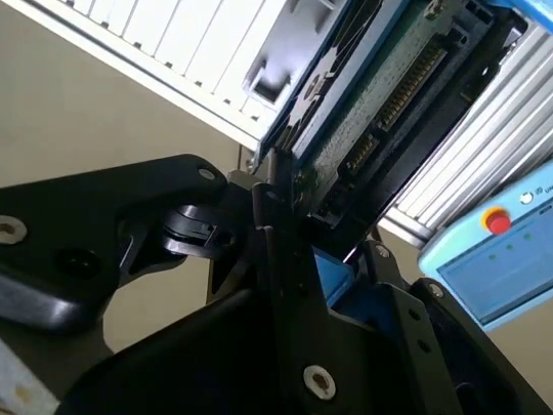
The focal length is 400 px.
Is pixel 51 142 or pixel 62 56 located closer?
pixel 62 56

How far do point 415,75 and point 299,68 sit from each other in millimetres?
395

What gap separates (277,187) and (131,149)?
1.416 meters

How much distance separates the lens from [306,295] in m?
0.081

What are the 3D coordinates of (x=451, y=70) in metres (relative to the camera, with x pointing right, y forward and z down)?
(0.046, 0.105, -0.036)

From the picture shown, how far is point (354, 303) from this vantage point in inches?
4.31

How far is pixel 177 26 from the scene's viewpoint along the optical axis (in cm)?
47.2

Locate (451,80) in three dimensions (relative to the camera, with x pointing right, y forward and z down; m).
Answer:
(0.046, 0.105, -0.034)

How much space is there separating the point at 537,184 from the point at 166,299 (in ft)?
4.956

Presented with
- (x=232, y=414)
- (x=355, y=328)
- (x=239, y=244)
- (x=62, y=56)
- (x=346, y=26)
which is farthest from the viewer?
(x=62, y=56)

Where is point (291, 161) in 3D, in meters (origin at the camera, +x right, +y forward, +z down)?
(0.005, 0.144, -0.016)

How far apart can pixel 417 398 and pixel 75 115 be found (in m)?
1.519

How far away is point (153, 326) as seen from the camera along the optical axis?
1.804 m

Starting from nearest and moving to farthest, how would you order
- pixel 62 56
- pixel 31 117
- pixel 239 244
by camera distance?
pixel 239 244
pixel 62 56
pixel 31 117

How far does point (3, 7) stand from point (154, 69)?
1060 mm

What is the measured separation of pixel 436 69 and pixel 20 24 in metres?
1.484

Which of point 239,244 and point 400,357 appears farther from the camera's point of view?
point 239,244

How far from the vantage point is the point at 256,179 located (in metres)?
0.127

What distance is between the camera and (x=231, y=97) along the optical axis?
511 millimetres

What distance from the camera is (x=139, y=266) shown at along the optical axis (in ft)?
0.303

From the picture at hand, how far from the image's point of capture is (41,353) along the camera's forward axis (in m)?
0.060

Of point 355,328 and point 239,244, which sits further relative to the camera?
point 239,244

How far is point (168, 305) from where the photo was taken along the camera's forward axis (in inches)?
68.57
